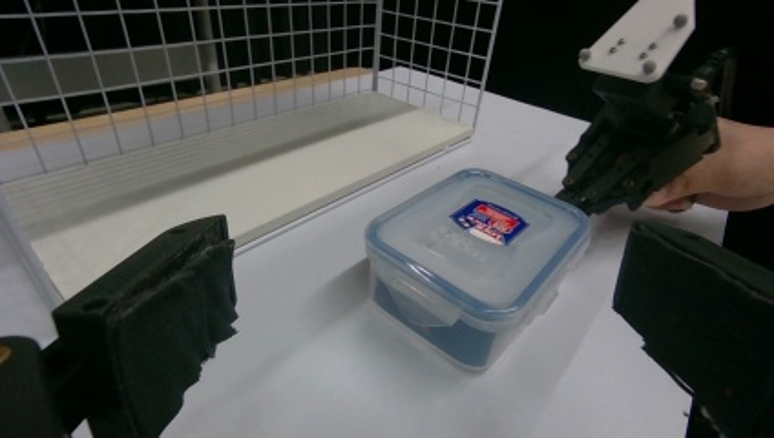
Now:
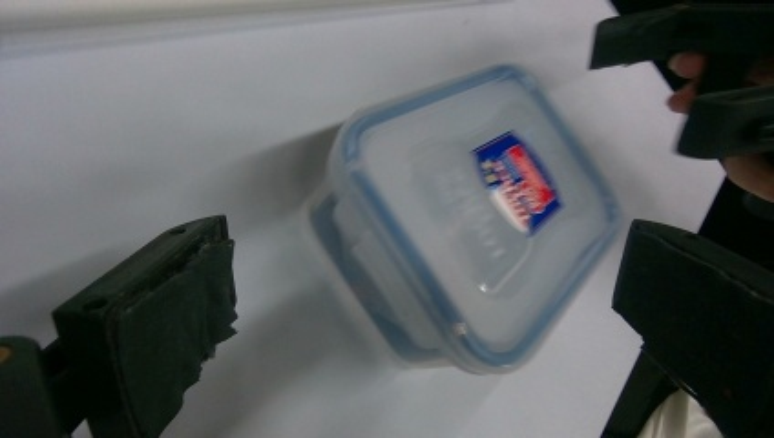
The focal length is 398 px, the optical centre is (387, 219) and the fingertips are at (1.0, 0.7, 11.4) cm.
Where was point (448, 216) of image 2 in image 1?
[442, 249]
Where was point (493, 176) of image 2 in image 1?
[468, 223]
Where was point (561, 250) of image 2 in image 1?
[537, 247]
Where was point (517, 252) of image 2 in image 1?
[498, 255]
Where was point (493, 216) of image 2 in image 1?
[475, 241]
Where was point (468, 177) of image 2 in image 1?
[450, 228]
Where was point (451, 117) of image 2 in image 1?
[430, 204]
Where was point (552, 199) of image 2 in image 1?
[518, 223]
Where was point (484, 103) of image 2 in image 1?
[453, 192]
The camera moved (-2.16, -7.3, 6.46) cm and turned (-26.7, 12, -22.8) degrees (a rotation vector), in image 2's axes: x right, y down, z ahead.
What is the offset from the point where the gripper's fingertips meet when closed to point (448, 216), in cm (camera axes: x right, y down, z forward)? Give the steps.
Same point in image 1: (442, 249)
Lens distortion: small
Without the rotation = (442, 249) rotated by (26.7, -12, 22.8) degrees = (382, 64)
Disparity in y = 64 - 216 = -152 px
Pixels from centre = 64 - 219 = -155 px
Depth = (focal length * move down - pixels from centre * move ahead) / disparity = (398 * (-7.3) - (-155) * 6.46) / (-152) = (-2905.4 - (-1001.3)) / (-152) = -1904.1 / (-152) = 12.5 cm
Right of the camera = (x - centre x) * depth / focal length = (448 - 387) * 12.5 / 398 = 1.9 cm
Down from the camera = (y - centre y) * depth / focal length = (216 - 219) * 12.5 / 398 = -0.1 cm
From the fingertips = (right, down, depth) - fingertips = (1.9, -0.1, 12.5) - (1.0, 0.7, 11.4) = (0.9, -0.8, 1.1) cm
Between the fingers? maybe
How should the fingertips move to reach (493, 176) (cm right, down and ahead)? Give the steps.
Same point in image 1: (468, 223)
Lens distortion: small
Without the rotation = (468, 223) rotated by (26.7, -12, 22.8) degrees = (418, 49)
Disparity in y = 49 - 176 = -127 px
Pixels from centre = 49 - 219 = -170 px
Depth = (focal length * move down - pixels from centre * move ahead) / disparity = (398 * (-7.3) - (-170) * 6.46) / (-127) = (-2905.4 - (-1098.2)) / (-127) = -1807.2 / (-127) = 14.2 cm
Right of the camera = (x - centre x) * depth / focal length = (493 - 387) * 14.2 / 398 = 3.8 cm
Down from the camera = (y - centre y) * depth / focal length = (176 - 219) * 14.2 / 398 = -1.5 cm
From the fingertips = (right, down, depth) - fingertips = (3.8, -1.5, 14.2) - (1.0, 0.7, 11.4) = (2.8, -2.2, 2.8) cm
Between the fingers? no
